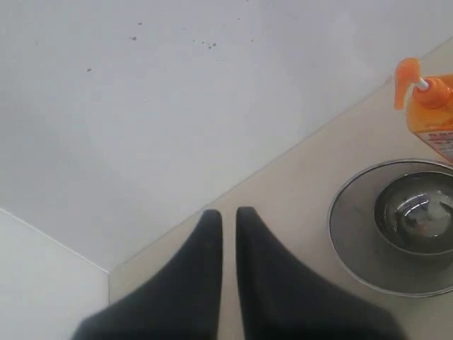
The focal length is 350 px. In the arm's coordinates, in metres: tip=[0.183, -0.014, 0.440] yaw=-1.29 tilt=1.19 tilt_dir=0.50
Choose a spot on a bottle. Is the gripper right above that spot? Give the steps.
Bottle: at (436, 112)
Where the gripper would land: below the image
Error right in the image ~ 0.145 m
Error up in the image ~ 0.273 m
Image right, in the arm's axes = (cos(yaw), sin(yaw)) = (cos(-1.29), sin(-1.29)) = (0.277, -0.961)
Image up, in the arm's axes = (-sin(yaw), cos(yaw)) = (0.961, 0.277)
Move = error right * image right + error up * image up = 0.145 * (0.277, -0.961) + 0.273 * (0.961, 0.277) = (0.303, -0.064) m
New position = tip + move = (0.183, -0.014) + (0.303, -0.064) = (0.486, -0.078) m
Length of the move = sqrt(0.303**2 + (-0.064)**2) = 0.310 m
Lined up (within 0.02 m)? 0.310 >= 0.02, so no
